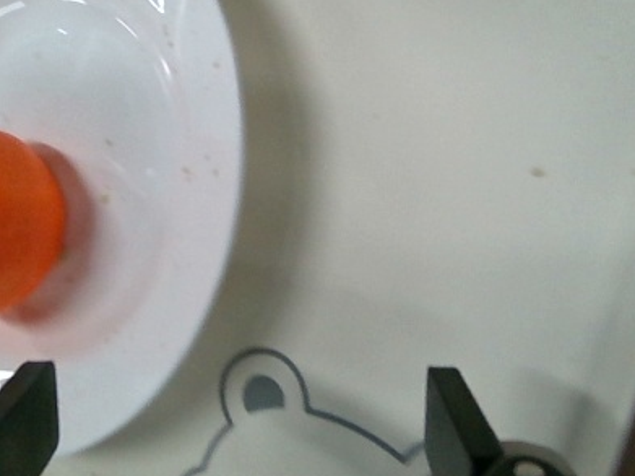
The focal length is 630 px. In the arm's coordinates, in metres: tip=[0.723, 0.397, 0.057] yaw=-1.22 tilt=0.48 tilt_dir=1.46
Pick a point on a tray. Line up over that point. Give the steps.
Tray: at (463, 117)
Spot straight below the gripper: (320, 342)
Error right in the picture ≈ 0.049 m
Error up in the picture ≈ 0.073 m
Picture right, in the arm's axes = (cos(yaw), sin(yaw)) = (cos(-1.22), sin(-1.22)) = (0.344, -0.939)
Picture up, in the arm's axes = (-sin(yaw), cos(yaw)) = (0.939, 0.344)
Move = error right × picture right + error up × picture up = 0.049 × (0.344, -0.939) + 0.073 × (0.939, 0.344) = (0.085, -0.021) m
Target = tip + move = (0.723, 0.397) + (0.085, -0.021) = (0.808, 0.376) m
Distance to move = √(0.085² + (-0.021)²) = 0.088 m
Already lined up (within 0.02 m)? 0.088 ≥ 0.02, so no
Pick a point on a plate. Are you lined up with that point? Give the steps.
Plate: at (90, 4)
Spot straight below the gripper: (320, 342)
Error right in the picture ≈ -0.087 m
Error up in the picture ≈ 0.125 m
Picture right, in the arm's axes = (cos(yaw), sin(yaw)) = (cos(-1.22), sin(-1.22)) = (0.344, -0.939)
Picture up, in the arm's axes = (-sin(yaw), cos(yaw)) = (0.939, 0.344)
Move = error right × picture right + error up × picture up = -0.087 × (0.344, -0.939) + 0.125 × (0.939, 0.344) = (0.087, 0.125) m
Target = tip + move = (0.723, 0.397) + (0.087, 0.125) = (0.810, 0.522) m
Distance to move = √(0.087² + 0.125²) = 0.152 m
Lined up (within 0.02 m)? 0.152 ≥ 0.02, so no
